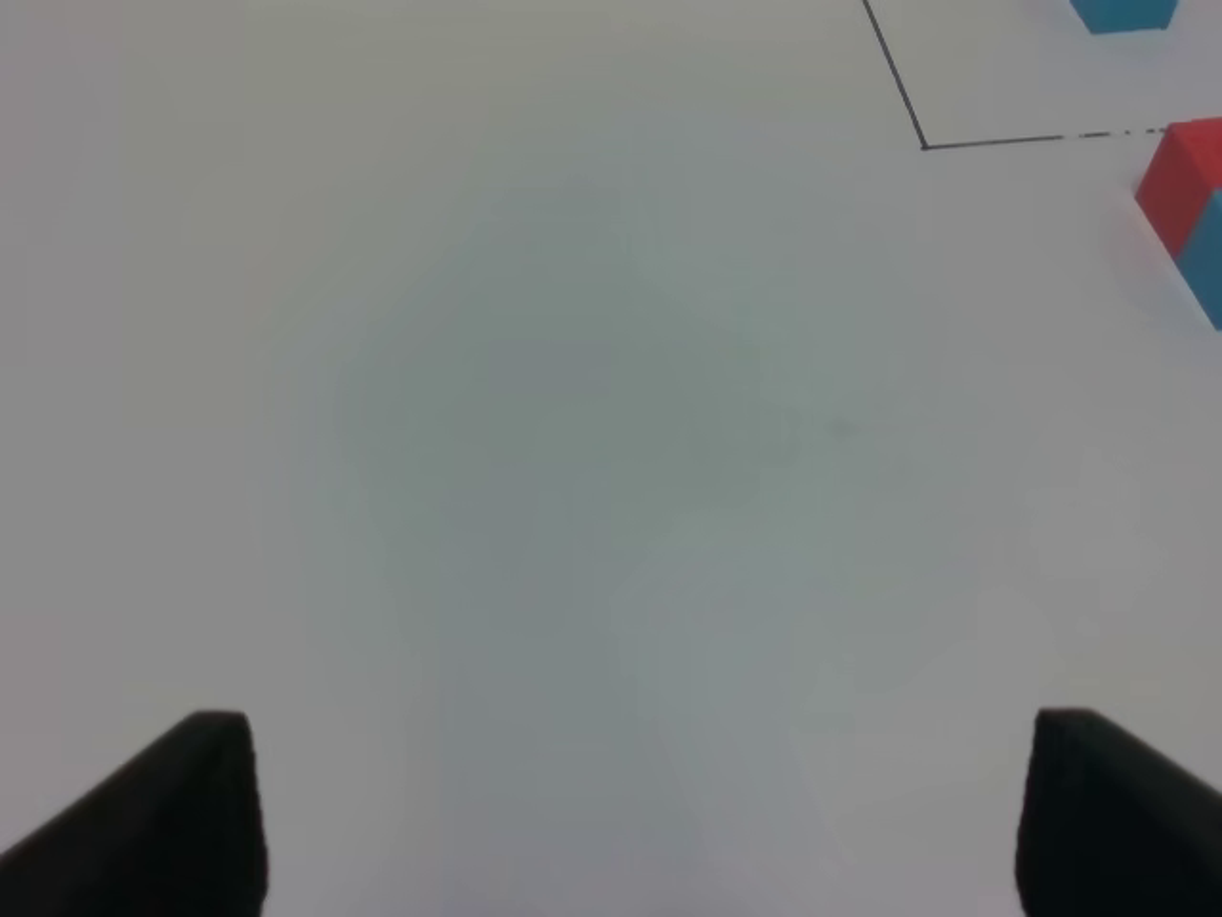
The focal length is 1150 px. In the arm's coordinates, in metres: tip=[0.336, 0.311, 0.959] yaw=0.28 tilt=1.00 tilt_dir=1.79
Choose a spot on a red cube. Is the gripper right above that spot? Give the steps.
Red cube: at (1184, 174)
Going straight down, the gripper lands: below the image
Offset right in the image ≈ 0.240 m
Offset up in the image ≈ 0.308 m
Image right, in the arm's axes = (cos(yaw), sin(yaw)) = (cos(0.28), sin(0.28)) = (0.961, 0.276)
Image up, in the arm's axes = (-sin(yaw), cos(yaw)) = (-0.276, 0.961)
Move = offset right * image right + offset up * image up = 0.240 * (0.961, 0.276) + 0.308 * (-0.276, 0.961) = (0.146, 0.362) m
Goal = tip + move = (0.336, 0.311) + (0.146, 0.362) = (0.482, 0.673) m
Length of the move = sqrt(0.146^2 + 0.362^2) = 0.390 m
Lined up (within 0.02 m)? 0.390 >= 0.02, so no
